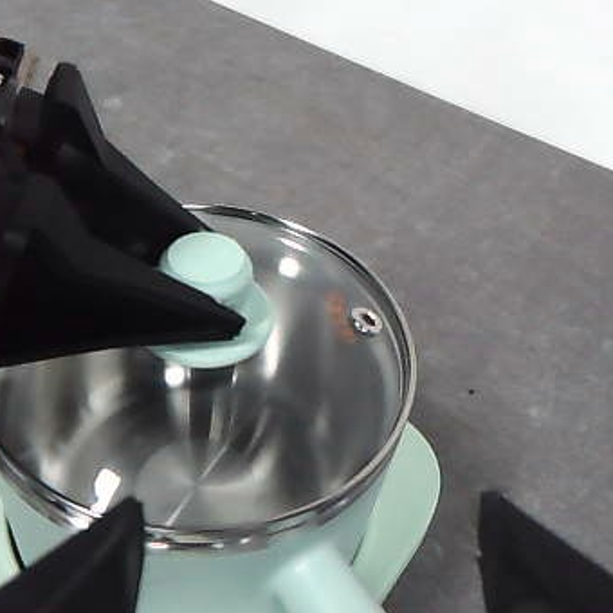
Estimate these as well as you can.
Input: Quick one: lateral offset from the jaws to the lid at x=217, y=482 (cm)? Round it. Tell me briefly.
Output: Something like 4 cm to the left.
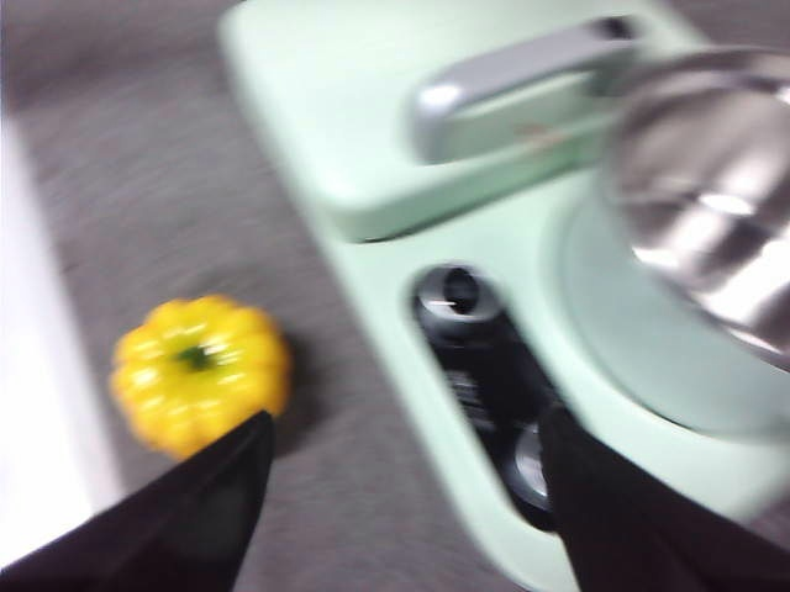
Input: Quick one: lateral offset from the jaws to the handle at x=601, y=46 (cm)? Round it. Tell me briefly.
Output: Something like 9 cm to the right.
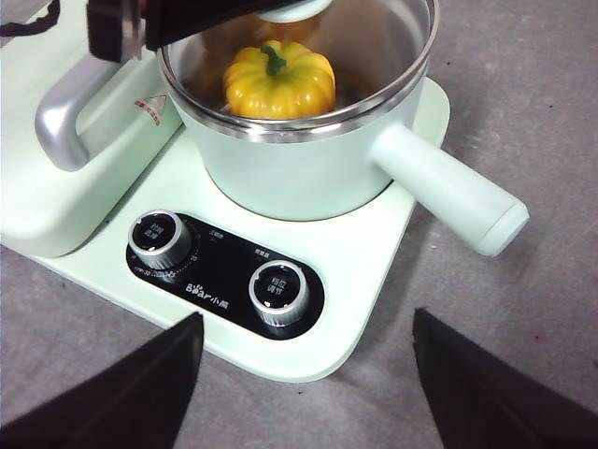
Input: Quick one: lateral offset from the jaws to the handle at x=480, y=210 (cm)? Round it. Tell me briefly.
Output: Something like 8 cm to the right.
